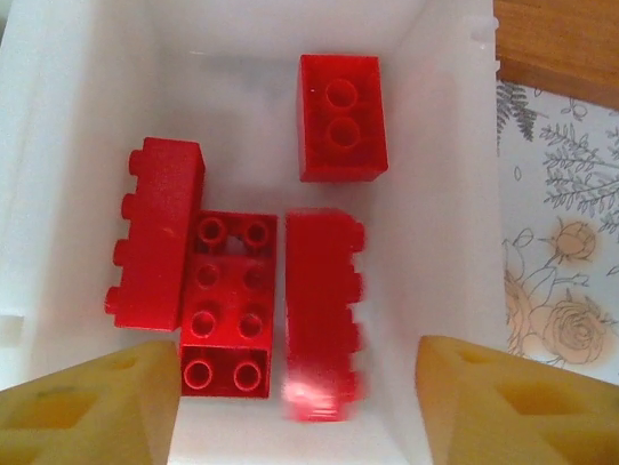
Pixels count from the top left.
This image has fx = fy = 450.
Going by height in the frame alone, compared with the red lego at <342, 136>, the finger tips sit lower.
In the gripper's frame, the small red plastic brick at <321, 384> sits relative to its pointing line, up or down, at 44 millimeters down.
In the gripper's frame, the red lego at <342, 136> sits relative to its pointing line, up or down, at 17 millimeters up.
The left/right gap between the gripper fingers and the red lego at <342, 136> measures 18 millimeters right.
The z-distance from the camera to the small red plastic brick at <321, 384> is 141 millimeters.
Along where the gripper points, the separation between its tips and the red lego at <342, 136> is 96 millimeters.
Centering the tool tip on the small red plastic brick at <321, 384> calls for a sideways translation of 8 millimeters right.
